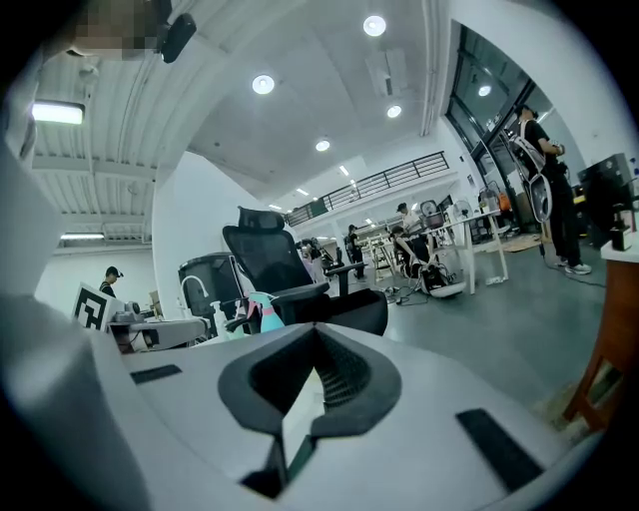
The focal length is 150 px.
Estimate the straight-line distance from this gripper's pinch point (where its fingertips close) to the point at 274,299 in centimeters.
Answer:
29.5

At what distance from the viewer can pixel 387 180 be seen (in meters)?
5.012

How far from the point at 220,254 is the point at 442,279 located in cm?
244.7

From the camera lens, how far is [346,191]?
578.7 centimetres

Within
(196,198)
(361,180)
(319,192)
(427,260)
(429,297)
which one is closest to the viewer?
(429,297)

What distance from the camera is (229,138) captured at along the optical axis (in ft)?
12.552

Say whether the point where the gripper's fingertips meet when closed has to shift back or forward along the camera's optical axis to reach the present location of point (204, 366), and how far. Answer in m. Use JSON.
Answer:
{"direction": "back", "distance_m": 0.062}

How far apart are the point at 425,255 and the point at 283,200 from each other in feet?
21.750

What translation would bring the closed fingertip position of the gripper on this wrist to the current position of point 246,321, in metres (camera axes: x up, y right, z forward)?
(-0.146, -0.195, 0.274)

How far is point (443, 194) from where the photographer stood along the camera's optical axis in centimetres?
460.4

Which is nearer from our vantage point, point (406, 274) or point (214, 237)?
point (406, 274)

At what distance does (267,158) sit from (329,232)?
3900 millimetres

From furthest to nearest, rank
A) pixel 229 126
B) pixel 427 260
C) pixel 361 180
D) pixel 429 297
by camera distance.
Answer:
1. pixel 361 180
2. pixel 229 126
3. pixel 427 260
4. pixel 429 297

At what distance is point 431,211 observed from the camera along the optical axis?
6.274 ft

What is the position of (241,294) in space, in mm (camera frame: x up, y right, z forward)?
(-461, -809, 1464)

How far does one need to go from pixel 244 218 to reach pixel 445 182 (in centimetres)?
628.6

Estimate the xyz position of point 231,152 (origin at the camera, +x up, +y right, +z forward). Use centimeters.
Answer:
(355.2, -307.9, 436.6)

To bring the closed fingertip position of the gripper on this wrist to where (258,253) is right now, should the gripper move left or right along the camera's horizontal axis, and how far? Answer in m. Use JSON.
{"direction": "left", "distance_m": 0.308}

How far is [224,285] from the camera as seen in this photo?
1.331 meters

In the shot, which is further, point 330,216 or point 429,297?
point 330,216

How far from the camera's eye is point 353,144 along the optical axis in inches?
199.39

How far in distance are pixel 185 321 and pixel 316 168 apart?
23.183 ft

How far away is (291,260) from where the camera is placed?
0.933 metres

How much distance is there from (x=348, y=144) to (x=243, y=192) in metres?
4.368

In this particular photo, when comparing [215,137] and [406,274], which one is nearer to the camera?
[406,274]

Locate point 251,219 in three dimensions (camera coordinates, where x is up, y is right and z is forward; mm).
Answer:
(188, -383, 818)

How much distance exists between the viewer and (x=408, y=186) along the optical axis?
460.8 cm
